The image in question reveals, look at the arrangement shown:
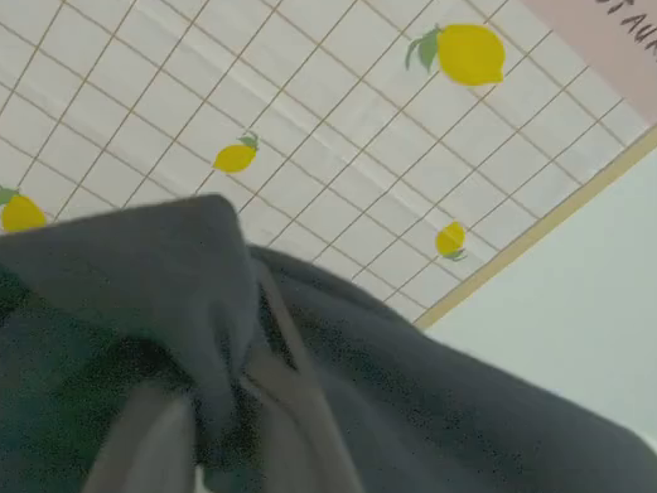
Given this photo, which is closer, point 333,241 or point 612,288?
point 333,241

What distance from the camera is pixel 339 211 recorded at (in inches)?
25.69

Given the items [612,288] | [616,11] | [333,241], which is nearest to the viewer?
[616,11]

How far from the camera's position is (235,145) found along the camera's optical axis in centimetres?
59.5

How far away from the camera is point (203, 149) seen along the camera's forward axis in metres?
0.593

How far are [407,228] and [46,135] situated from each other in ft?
1.245

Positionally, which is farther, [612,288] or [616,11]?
[612,288]

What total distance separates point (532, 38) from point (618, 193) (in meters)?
0.404

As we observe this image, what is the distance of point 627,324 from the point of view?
3.471 feet

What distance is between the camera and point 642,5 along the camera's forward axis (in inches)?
22.65

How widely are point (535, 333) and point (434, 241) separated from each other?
1.444 ft

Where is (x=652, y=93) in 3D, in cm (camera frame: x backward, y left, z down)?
(-62.3, -28.6, -13.9)

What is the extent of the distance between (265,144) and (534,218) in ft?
0.945

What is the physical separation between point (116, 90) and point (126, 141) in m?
0.053

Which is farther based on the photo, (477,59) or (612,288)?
(612,288)

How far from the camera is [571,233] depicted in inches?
37.06

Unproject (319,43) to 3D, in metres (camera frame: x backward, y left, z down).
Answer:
(-0.552, 0.010, -0.179)

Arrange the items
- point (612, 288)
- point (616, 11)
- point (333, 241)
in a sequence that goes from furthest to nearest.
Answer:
point (612, 288), point (333, 241), point (616, 11)

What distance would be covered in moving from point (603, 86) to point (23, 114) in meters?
0.535

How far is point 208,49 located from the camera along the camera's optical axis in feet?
1.772

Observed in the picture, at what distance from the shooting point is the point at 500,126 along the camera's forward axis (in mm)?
622

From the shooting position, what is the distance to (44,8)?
1.628ft

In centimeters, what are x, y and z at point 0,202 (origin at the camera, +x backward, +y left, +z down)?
(-59.6, 34.2, -4.7)
